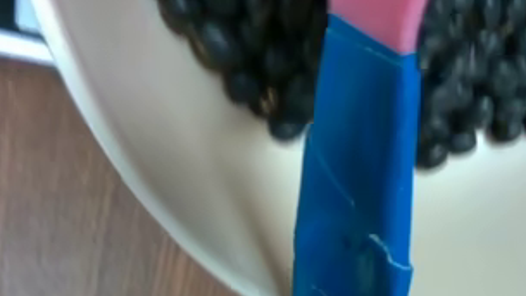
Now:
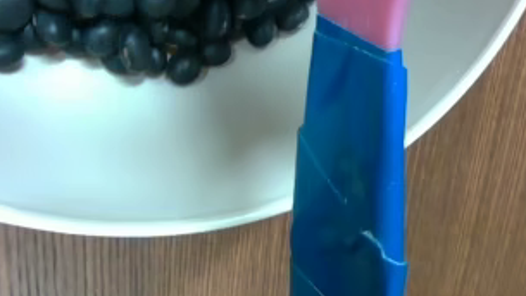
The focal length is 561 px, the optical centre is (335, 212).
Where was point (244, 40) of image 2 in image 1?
[486, 130]
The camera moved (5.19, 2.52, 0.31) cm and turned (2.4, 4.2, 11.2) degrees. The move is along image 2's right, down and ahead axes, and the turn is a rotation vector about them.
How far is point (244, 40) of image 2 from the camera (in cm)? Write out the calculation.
In image 1: (486, 130)
Lens distortion: small
Corrected for the turn = (486, 130) rotated by (-2.4, -4.2, -11.2) degrees = (426, 132)
Disparity in x = 426 - 244 = 182 px
Pixels from centre = 426 - 335 = 91 px
Depth = (focal length × move right - pixels from centre × move ahead) / disparity = (561 × 5.19 - 91 × 0.31) / 182 = (2911.59 - 28.21) / 182 = 2883.38 / 182 = 15.8 cm
